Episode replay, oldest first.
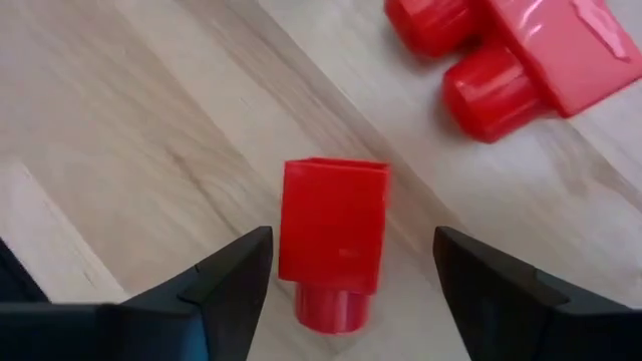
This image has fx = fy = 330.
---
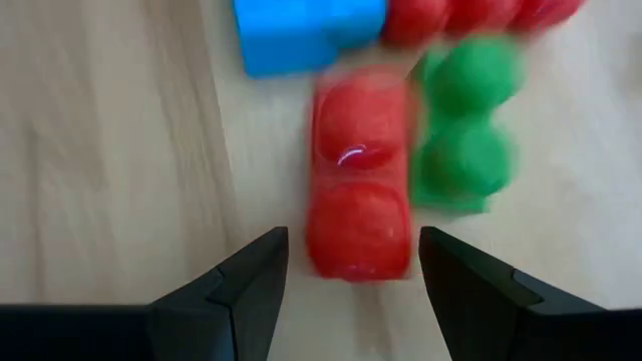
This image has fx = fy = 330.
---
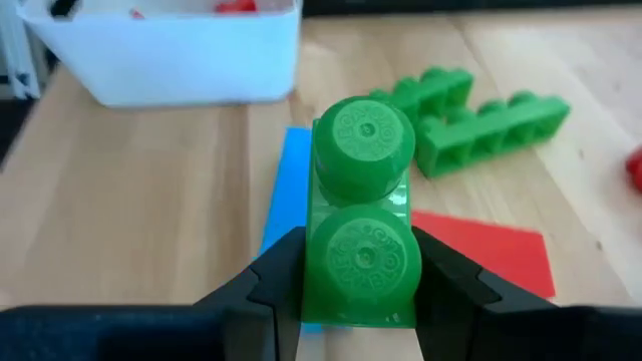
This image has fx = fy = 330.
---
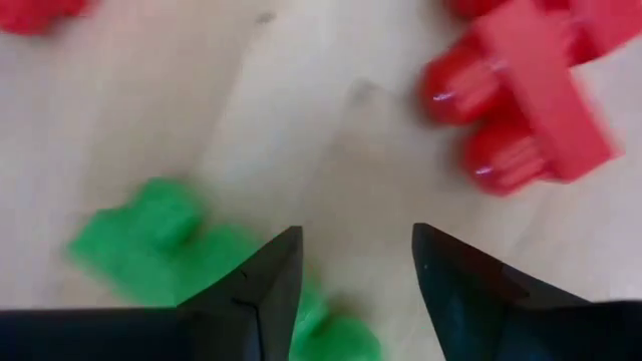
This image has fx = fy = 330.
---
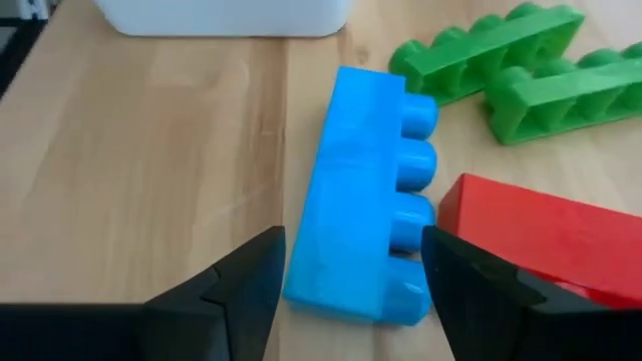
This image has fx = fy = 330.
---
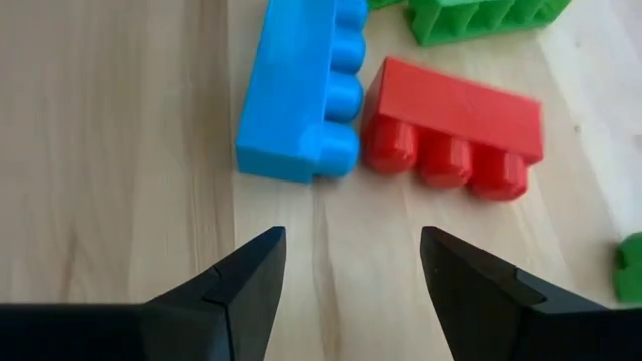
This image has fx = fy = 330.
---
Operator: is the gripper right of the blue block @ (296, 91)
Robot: yes
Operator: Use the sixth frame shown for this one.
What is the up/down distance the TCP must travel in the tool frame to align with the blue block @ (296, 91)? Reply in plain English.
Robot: Offset is 4.1 cm up.
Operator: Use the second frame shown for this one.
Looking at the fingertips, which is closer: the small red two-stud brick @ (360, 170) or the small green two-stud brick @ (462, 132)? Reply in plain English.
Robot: That's the small red two-stud brick.
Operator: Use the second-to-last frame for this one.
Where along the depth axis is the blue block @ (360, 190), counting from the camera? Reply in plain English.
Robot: 14.2 cm.
